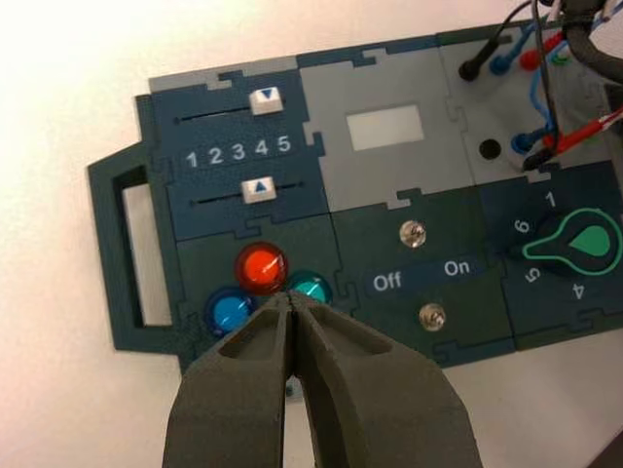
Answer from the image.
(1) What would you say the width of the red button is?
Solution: 3.1 cm
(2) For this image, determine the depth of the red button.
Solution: 25.2 cm
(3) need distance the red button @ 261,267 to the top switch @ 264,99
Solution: 10.3 cm
